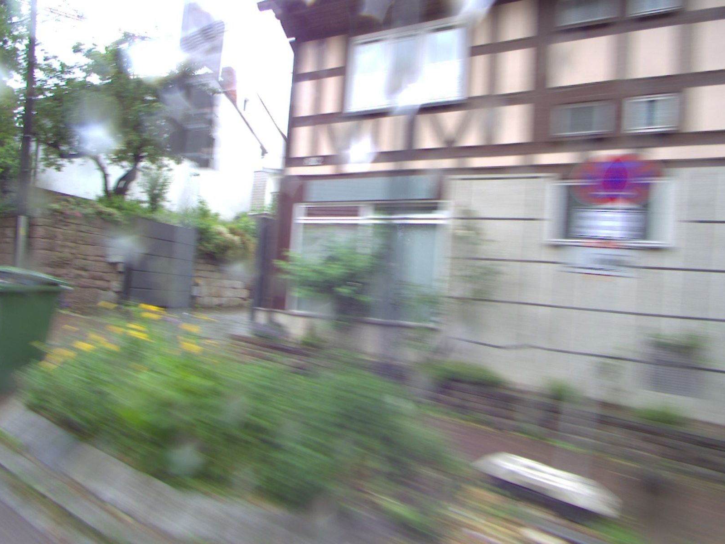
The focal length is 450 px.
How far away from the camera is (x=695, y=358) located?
517cm

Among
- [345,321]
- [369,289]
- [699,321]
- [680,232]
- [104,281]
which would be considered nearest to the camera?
[699,321]

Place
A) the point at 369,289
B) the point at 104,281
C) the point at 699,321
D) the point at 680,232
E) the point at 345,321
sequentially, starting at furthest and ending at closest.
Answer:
the point at 104,281
the point at 369,289
the point at 345,321
the point at 680,232
the point at 699,321

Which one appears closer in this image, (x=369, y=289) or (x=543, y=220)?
(x=543, y=220)

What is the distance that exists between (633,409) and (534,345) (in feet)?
4.19

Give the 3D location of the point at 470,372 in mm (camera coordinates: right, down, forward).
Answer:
(1332, 1206, 5585)

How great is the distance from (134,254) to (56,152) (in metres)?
3.22

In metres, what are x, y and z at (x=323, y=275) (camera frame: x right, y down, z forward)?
(-0.58, 0.06, 6.59)

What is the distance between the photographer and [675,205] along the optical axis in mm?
5518

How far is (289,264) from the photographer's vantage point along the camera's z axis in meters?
7.28

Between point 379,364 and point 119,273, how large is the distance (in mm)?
8557

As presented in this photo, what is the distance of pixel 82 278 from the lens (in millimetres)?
10434

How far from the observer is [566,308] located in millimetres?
5666

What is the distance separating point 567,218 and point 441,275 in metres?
1.77

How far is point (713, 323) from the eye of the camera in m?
5.26

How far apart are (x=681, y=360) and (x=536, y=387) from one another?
5.28 ft

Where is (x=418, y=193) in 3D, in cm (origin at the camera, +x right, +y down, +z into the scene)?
(81, -112, 670)

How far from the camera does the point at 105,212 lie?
36.0 feet

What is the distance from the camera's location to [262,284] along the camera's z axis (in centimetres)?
965

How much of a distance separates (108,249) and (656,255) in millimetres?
11320

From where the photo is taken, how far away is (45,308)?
430 cm

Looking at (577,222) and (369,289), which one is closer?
(577,222)

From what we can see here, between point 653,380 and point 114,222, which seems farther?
point 114,222
